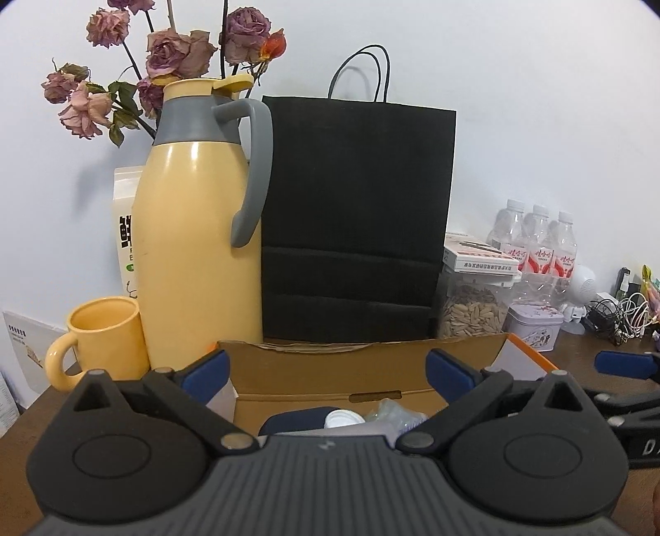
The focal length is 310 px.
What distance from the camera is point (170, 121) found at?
0.231 metres

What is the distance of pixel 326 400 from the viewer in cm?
29.8

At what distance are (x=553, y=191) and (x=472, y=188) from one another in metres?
0.187

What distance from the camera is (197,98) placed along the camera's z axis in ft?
0.743

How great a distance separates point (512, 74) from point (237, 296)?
584 millimetres

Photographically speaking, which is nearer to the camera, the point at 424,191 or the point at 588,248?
the point at 424,191

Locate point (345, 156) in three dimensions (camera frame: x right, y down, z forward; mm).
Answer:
(21, -148, 365)

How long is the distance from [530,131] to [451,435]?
0.586 m

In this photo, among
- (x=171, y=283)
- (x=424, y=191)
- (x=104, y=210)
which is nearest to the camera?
(x=171, y=283)

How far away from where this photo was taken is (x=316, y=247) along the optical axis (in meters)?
0.397

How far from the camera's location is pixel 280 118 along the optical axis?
354 mm

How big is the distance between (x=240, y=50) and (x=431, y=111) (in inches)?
9.34

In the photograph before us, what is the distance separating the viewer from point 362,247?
0.394m

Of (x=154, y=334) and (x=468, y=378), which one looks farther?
(x=154, y=334)

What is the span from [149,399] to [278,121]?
1.193ft

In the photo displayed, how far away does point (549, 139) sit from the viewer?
43.1 centimetres

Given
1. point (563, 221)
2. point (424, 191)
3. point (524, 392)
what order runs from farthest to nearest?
point (563, 221) > point (424, 191) > point (524, 392)

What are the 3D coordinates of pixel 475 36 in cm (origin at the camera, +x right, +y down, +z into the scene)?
(26.3, -42.8, 38.0)

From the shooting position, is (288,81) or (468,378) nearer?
(468,378)

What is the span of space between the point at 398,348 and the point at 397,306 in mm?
123

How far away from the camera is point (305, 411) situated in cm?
22.3

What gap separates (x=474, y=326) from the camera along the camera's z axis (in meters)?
0.400

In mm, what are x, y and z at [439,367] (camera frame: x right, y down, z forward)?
(48, 39, 123)
